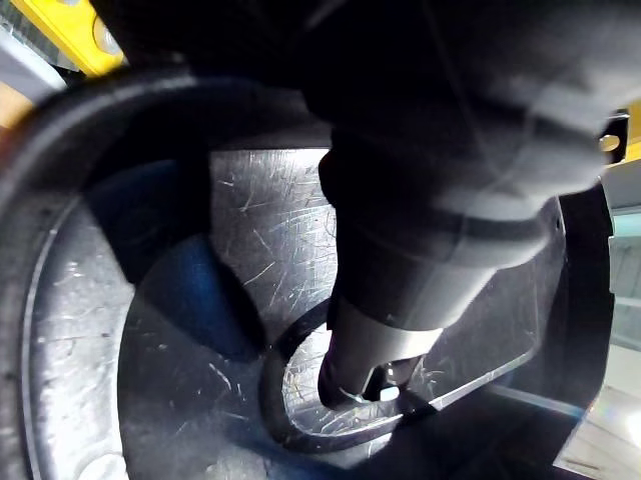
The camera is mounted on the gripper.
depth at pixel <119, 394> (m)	0.081
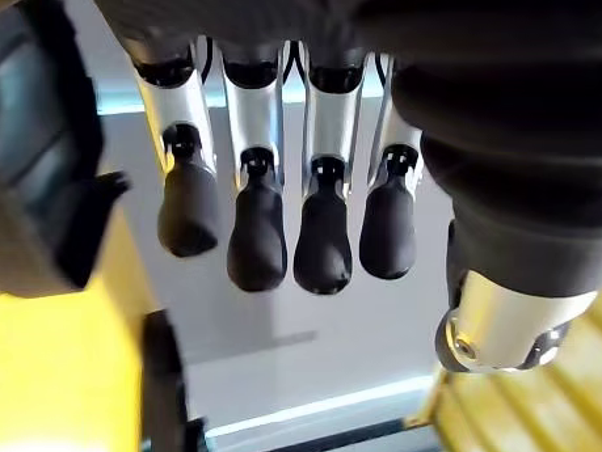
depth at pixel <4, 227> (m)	0.176
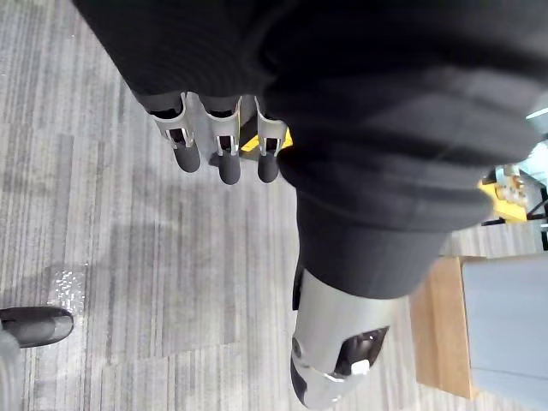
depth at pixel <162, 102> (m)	0.109
